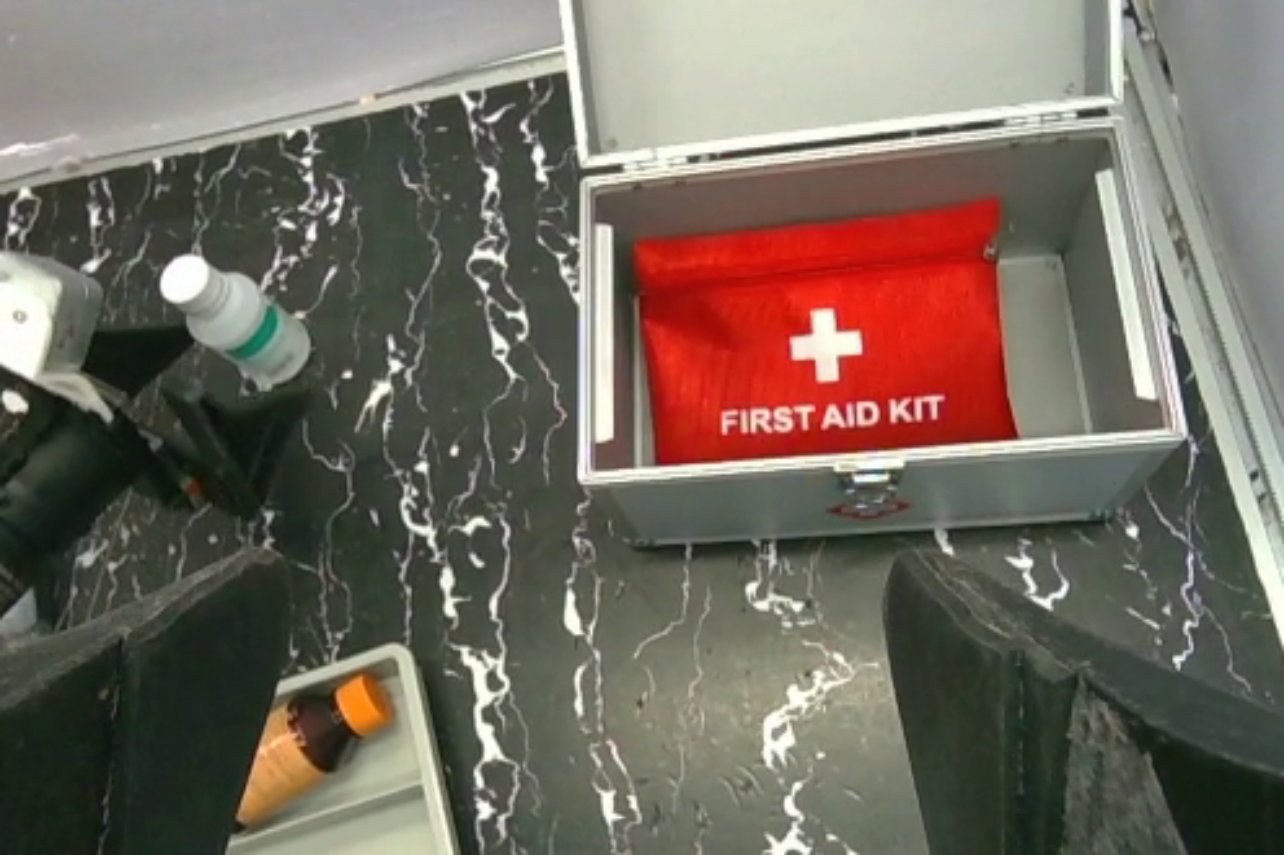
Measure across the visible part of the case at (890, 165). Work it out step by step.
True size ≈ 25.1 cm
Edges: (583, 185), (1128, 150)
Size in pixels = √((1128 - 583)² + (185 - 150)²) = 546 px
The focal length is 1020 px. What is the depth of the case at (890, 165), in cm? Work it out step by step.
Distance from the camera = focal length · true size / size in pixels = 1020 · 25.1 / 546 = 46.9 cm
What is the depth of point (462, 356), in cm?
61.7
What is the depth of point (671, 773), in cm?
51.4
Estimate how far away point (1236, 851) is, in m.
0.066
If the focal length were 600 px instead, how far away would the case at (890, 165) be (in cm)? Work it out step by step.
Distance from the camera = focal length · true size / size in pixels = 600 · 25.1 / 546 = 27.6 cm
